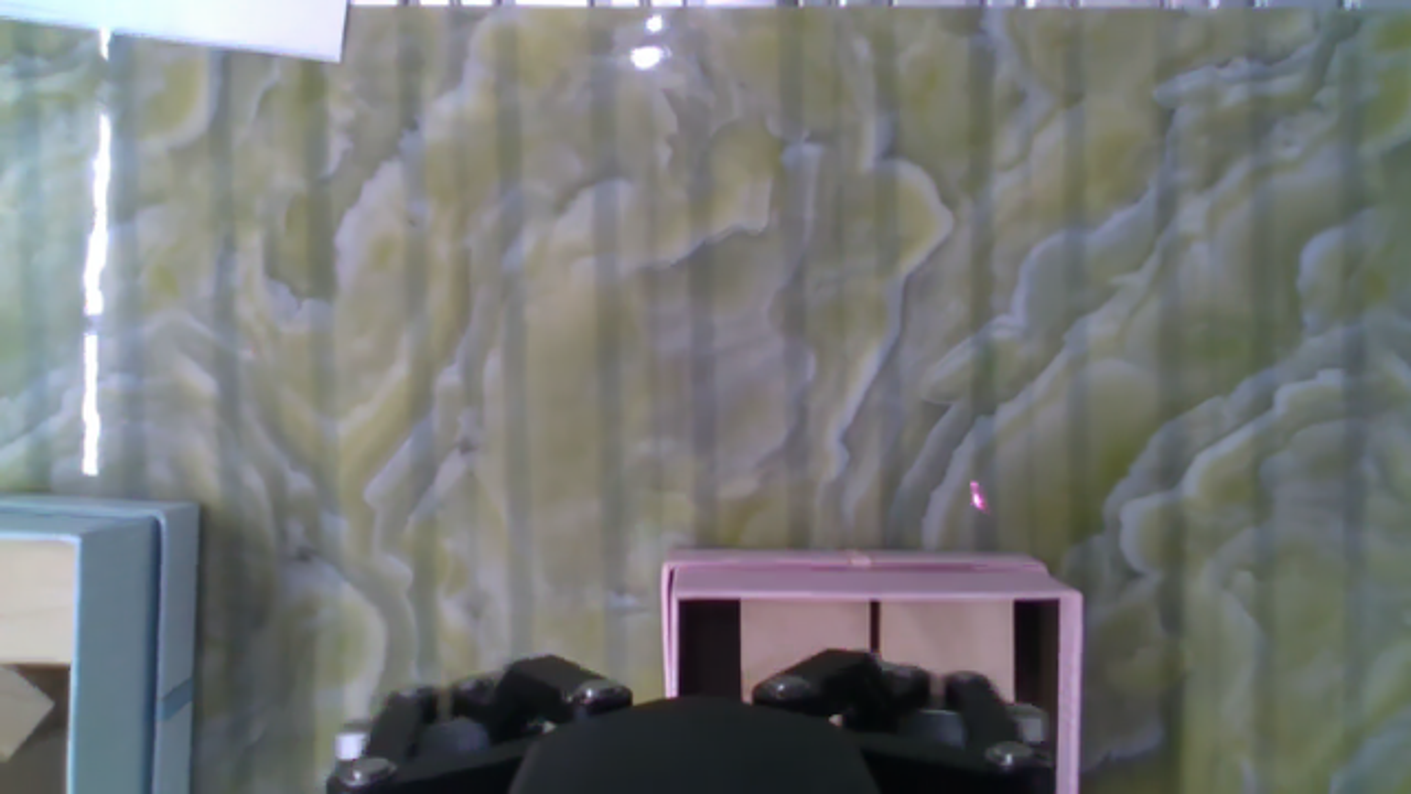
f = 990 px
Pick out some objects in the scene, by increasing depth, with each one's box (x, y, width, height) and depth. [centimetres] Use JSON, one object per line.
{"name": "pink box", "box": [661, 549, 422, 245], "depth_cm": 36.7}
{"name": "light blue box", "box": [0, 496, 198, 298], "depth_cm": 37.9}

